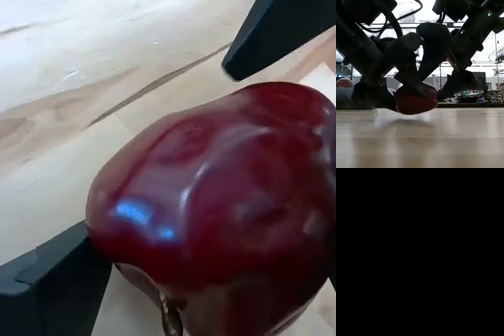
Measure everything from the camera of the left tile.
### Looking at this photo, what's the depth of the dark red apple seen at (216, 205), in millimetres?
The dark red apple seen at (216, 205) sits about 65 mm away.

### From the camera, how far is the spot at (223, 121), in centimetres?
The camera is 7.5 cm from the spot at (223, 121).

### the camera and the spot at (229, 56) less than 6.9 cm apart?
No.

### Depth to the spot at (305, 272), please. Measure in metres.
0.071 m from the camera.

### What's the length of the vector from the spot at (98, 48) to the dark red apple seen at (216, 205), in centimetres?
Roughly 11.8 cm in a straight line.

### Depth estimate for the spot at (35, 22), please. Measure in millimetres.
Looks like 146 mm.

